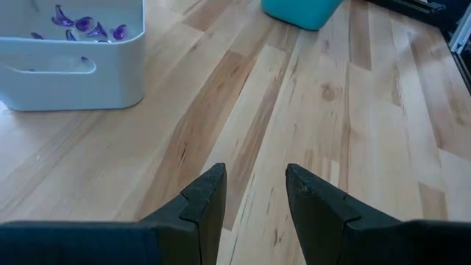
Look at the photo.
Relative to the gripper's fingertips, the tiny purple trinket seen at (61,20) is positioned 23 centimeters left, 9 centimeters up and 22 centimeters forward.
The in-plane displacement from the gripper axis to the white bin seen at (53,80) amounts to 16 centimeters left and 3 centimeters up.
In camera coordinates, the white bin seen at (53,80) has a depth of 20 centimeters.
